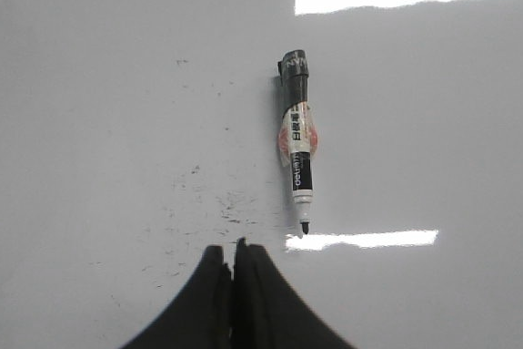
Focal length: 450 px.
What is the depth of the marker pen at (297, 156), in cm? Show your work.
Actual size ≈ 12.5 cm
Endpoints: (297, 49), (297, 217)
Apparent size = 217 - 49 = 168 px
Distance from the camera = focal length · actual size / apparent size = 450 · 12.5 / 168 = 33.5 cm
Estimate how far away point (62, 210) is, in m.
0.347
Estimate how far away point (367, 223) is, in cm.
33.3
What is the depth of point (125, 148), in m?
0.354
